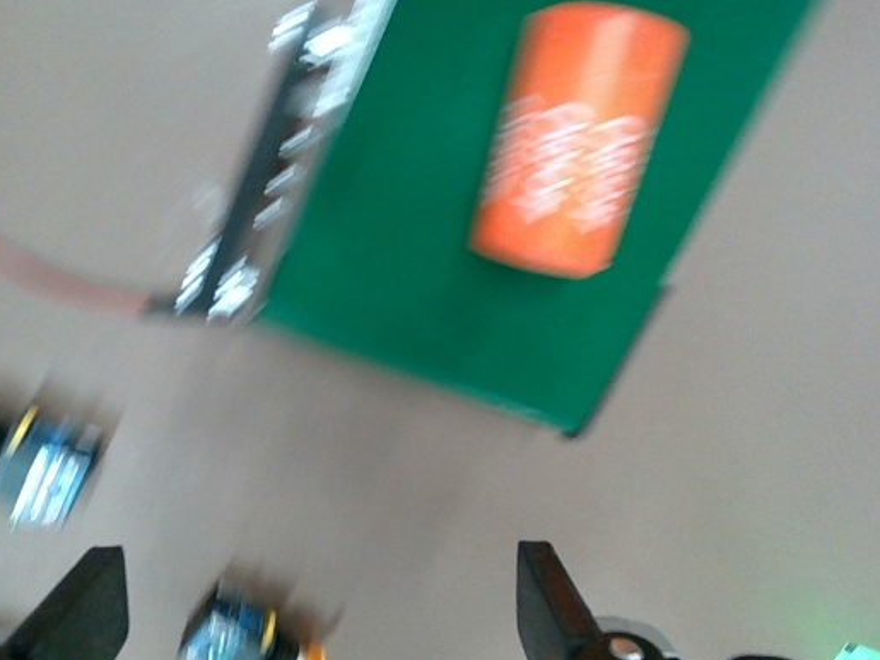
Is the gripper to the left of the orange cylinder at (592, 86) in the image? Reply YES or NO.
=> YES.
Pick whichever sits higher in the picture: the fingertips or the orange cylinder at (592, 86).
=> The orange cylinder at (592, 86).
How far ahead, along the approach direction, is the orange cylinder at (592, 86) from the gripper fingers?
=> About 3.0 inches.
